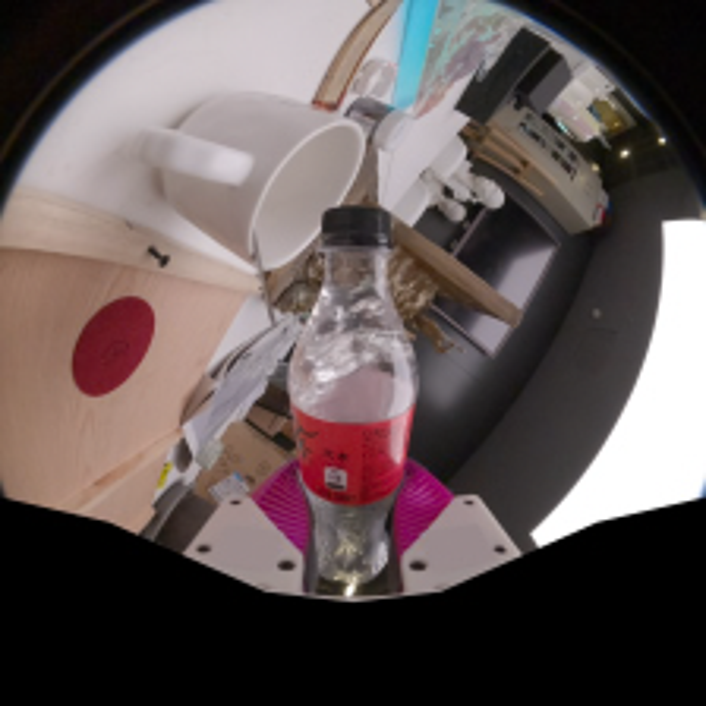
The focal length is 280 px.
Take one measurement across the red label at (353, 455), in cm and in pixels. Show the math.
Actual size ≈ 4.1 cm
Opposite edges: (300, 455), (405, 455)
Size in the image = 405 - 300 = 105 px
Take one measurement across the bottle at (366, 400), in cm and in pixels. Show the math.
Actual size ≈ 4.4 cm
Opposite edges: (291, 400), (414, 400)
Size in the image = 414 - 291 = 123 px
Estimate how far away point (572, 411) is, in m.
1.757
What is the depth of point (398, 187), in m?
0.745
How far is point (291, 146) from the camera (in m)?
0.074
